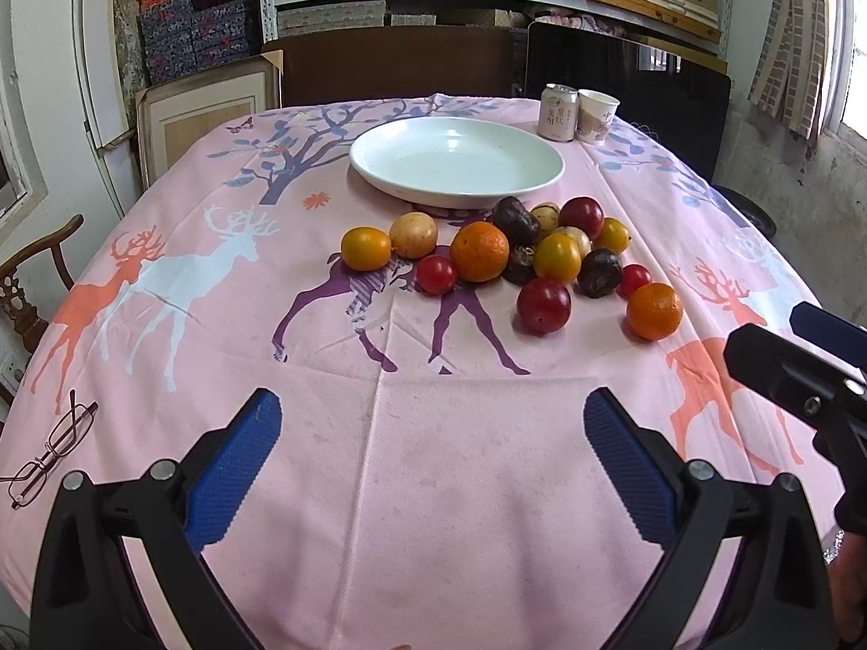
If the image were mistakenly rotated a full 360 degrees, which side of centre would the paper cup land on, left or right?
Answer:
right
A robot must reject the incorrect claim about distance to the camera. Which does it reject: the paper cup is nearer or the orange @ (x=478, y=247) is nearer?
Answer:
the paper cup is nearer
